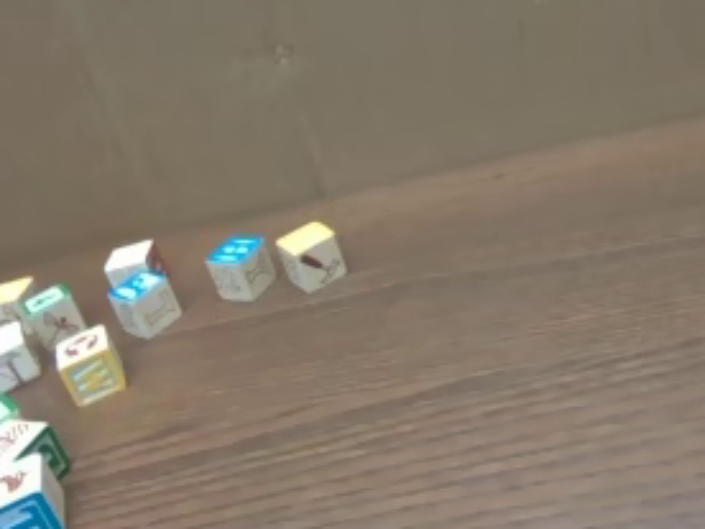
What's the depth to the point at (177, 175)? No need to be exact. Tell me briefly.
About 671 mm.

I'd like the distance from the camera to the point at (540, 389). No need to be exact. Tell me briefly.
Close to 387 mm.

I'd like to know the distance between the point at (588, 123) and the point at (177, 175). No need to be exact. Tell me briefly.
~325 mm

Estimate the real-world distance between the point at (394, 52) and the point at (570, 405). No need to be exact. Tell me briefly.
Just about 315 mm.

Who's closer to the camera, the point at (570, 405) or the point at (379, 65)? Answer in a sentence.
The closer one is the point at (570, 405).

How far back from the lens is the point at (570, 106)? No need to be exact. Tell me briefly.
About 592 mm from the camera.

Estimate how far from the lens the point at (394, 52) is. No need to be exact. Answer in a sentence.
I'd say 591 mm.

